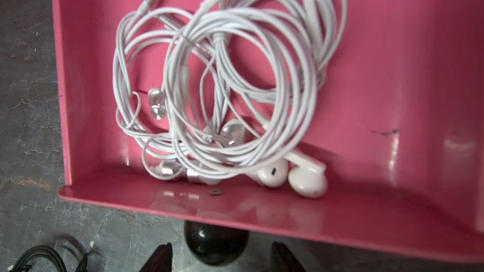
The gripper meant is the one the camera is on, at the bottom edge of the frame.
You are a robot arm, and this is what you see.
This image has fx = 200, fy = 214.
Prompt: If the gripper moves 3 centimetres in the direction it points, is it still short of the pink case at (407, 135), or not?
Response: No

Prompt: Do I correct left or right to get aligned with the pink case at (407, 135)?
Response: right

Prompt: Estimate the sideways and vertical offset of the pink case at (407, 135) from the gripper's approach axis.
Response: 8.0 centimetres to the right / 5.1 centimetres up

